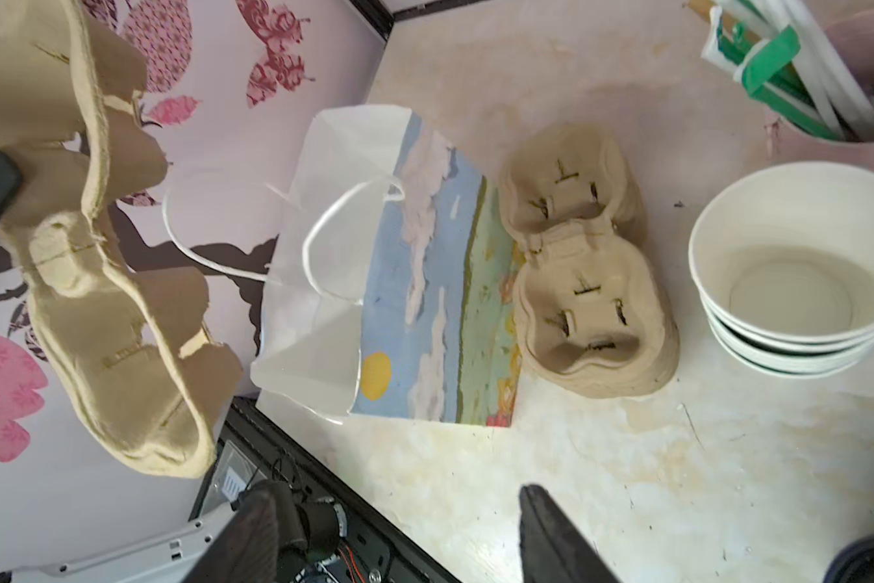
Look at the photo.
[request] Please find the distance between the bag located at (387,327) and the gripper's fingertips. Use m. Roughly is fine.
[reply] 0.21 m
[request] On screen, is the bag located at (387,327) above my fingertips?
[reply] yes
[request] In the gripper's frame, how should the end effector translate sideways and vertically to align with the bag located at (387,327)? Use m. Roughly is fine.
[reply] left: 0.01 m and down: 0.08 m
